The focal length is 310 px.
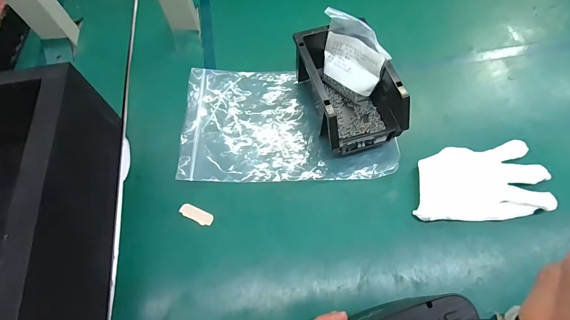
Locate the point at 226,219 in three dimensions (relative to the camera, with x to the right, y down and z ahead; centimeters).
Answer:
(-6.9, 7.1, 36.8)

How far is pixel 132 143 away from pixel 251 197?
177mm

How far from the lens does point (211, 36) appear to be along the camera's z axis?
1.657ft

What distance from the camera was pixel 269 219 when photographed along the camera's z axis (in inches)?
14.38

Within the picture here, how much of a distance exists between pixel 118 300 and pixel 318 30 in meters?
0.40

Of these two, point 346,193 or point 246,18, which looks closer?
point 346,193

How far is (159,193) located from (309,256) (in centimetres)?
19.2

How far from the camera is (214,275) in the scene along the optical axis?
0.34m

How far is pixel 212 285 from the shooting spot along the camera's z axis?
33.8 centimetres

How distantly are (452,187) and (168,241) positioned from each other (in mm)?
338

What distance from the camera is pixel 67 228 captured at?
29.2cm

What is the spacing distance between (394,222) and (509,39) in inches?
14.75

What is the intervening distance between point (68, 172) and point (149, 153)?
101 mm

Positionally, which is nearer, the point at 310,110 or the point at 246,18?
the point at 310,110

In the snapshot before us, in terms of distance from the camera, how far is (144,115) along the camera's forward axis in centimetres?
42.6

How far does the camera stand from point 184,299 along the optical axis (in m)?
0.33

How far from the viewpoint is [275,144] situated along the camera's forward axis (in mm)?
411

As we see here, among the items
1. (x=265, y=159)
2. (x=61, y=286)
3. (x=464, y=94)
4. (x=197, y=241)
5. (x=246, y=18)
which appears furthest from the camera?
(x=246, y=18)

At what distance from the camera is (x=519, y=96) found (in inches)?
17.75

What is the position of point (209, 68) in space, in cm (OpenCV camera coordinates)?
(-11.3, -13.7, 46.5)

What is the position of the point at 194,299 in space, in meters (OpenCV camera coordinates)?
(-0.097, 0.150, 0.333)

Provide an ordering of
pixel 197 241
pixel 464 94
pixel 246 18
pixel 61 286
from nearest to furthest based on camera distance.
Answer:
pixel 61 286
pixel 197 241
pixel 464 94
pixel 246 18

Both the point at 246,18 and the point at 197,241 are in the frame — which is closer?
the point at 197,241
